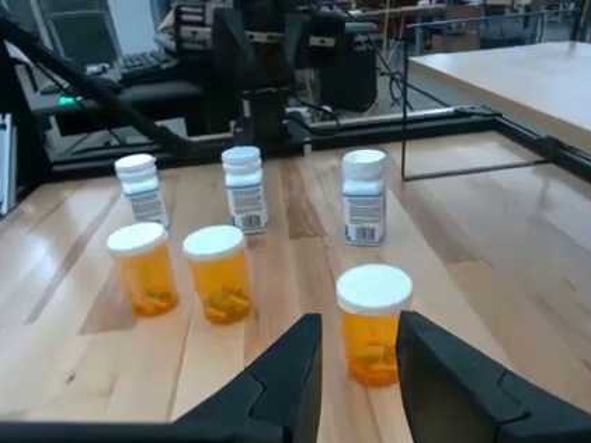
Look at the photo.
Reading across the image the way English is read, which one comes earlier, the white cap at pixel [372, 285] or the white bottle at pixel [242, 159]?
Answer: The white bottle
Which way would a fan aimed from the white bottle at pixel [242, 159] at the white cap at pixel [372, 285] push the air, right or left as seen by the camera?
Answer: Right
If the camera's view of one object were obstructed by the other after lining them up, which would be getting obstructed, the white bottle at pixel [242, 159] or the white cap at pixel [372, 285]?
Answer: The white bottle
Would the white cap at pixel [372, 285] need a longer hook than the white bottle at pixel [242, 159] to pull it in to the camera?
Answer: No
If you convert top-origin pixel y to y-up coordinates using y' = height - y, which has the larger y', the white cap at pixel [372, 285] or the white bottle at pixel [242, 159]?
Answer: The white bottle
